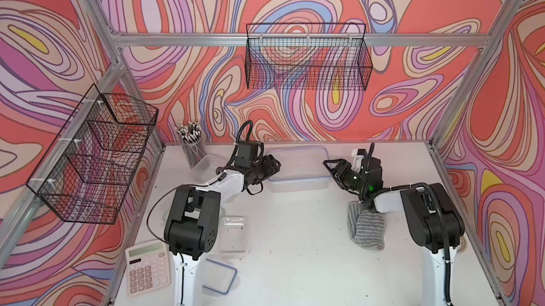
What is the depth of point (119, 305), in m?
0.832
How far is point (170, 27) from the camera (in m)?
0.896
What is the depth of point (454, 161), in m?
1.140
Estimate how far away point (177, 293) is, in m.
0.616
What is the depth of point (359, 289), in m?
0.857
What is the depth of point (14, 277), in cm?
59.4
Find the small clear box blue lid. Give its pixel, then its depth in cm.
(231, 241), 94.9 cm
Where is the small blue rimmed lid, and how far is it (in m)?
(216, 277), 0.872 m
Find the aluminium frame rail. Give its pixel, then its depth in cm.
(118, 39), 89.4 cm
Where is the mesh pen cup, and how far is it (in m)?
(190, 133), 1.007 m
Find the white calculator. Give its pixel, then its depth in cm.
(146, 266), 86.3 cm
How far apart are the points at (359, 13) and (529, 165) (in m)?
0.646
